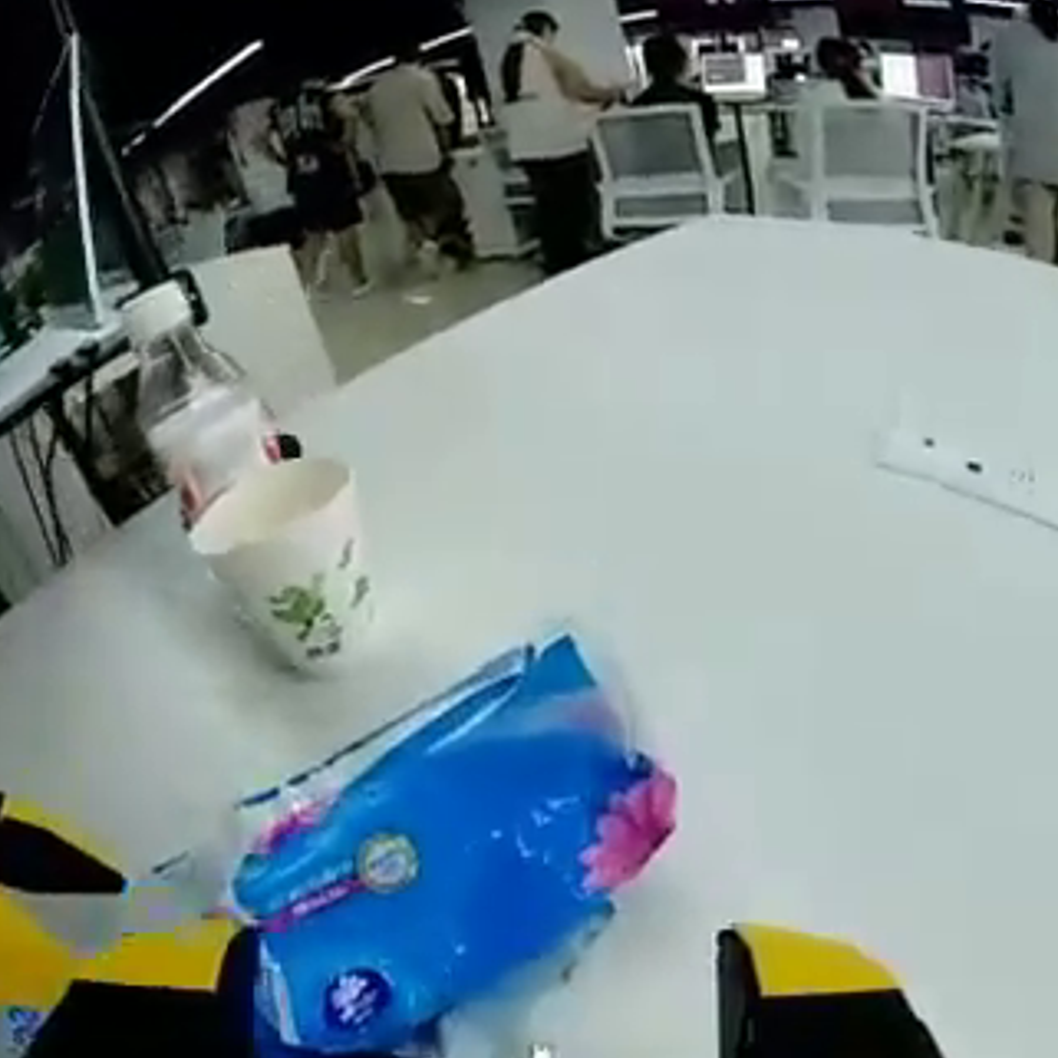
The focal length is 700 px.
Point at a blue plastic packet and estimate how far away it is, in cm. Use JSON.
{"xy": [463, 842], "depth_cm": 19.2}
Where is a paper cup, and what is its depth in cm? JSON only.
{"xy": [281, 538], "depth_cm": 26.2}
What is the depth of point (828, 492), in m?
0.33
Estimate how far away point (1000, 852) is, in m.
0.17
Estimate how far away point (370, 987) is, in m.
0.17
